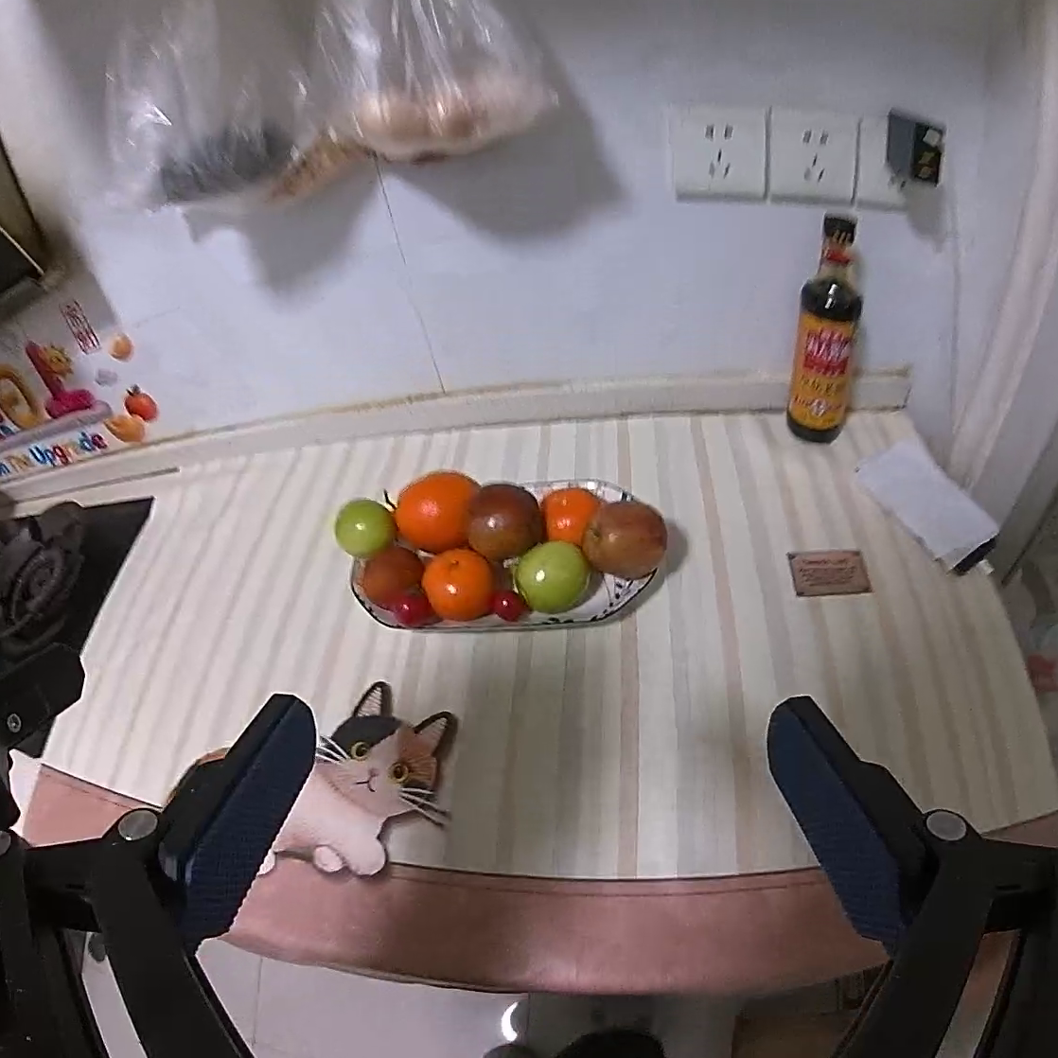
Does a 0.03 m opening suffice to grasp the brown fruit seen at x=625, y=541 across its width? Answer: no
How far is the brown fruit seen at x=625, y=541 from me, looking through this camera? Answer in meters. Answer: approximately 0.431 m
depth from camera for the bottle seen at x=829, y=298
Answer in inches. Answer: approximately 17.9 in
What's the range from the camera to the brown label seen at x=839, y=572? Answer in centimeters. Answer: approximately 46.6 cm
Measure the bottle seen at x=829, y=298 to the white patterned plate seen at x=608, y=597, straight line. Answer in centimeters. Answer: approximately 33.9 cm
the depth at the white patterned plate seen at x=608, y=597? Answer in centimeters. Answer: approximately 47.5 cm
